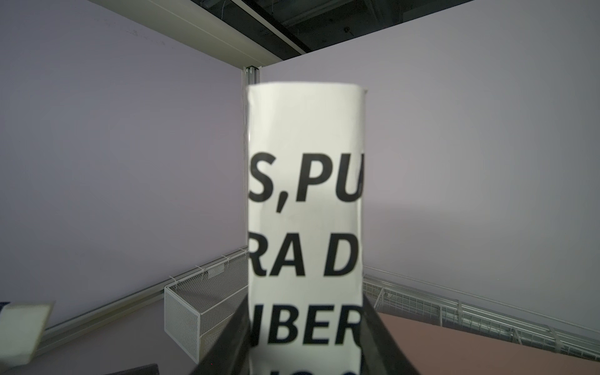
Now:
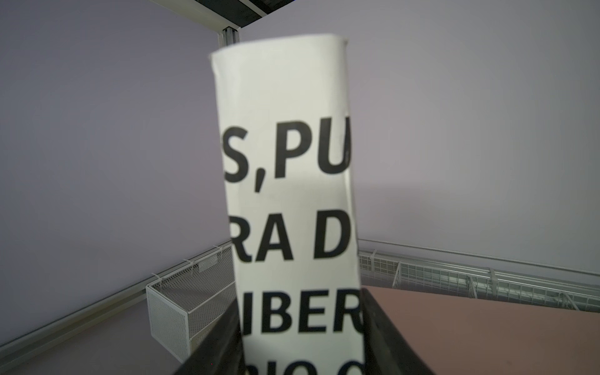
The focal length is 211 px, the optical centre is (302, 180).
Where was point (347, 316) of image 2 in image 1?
moved
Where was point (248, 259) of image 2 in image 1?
moved
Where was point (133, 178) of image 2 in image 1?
[162, 195]
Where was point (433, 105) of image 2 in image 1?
[418, 157]
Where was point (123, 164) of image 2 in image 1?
[156, 182]
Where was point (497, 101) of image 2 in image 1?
[469, 162]
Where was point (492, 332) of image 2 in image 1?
[443, 354]
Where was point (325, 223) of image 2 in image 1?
moved
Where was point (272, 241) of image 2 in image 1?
moved
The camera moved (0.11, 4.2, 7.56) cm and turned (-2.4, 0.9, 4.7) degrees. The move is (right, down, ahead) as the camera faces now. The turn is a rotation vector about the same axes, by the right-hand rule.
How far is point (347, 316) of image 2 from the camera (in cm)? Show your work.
In image 1: it moved, so can't triangulate
Estimated depth ≈ 6.4 cm
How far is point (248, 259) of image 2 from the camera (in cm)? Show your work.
In image 1: it moved, so can't triangulate
Estimated depth ≈ 6.5 cm
